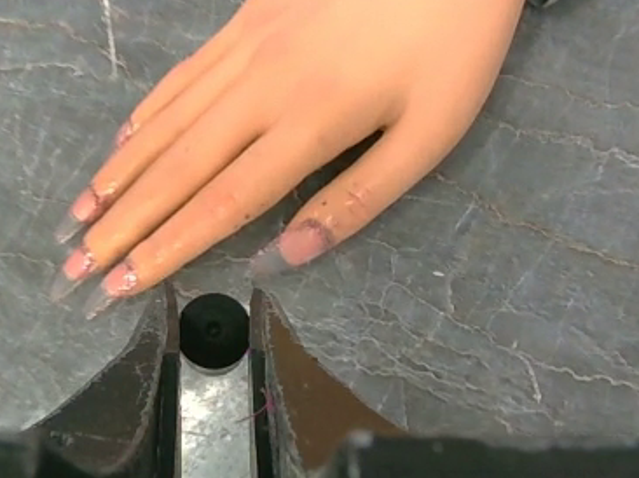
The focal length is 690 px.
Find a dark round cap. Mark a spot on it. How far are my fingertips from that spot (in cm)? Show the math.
Where the fingertips would meet: pixel (221, 311), depth ≈ 14.9 cm
Dark round cap: pixel (212, 320), depth ≈ 13.0 cm
Ahead = object depth - fingertip depth = 13.0 - 14.9 = -1.9 cm
Right of the fingertips ≈ -0.2 cm
Down from the fingertips ≈ -0.1 cm
Straight-line distance = √(ahead² + right² + down²) = √((-1.9)² + (-0.2)² + (-0.1)²) = 1.9 cm
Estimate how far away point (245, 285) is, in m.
0.224
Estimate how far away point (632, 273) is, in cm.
19.5
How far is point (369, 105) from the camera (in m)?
0.202
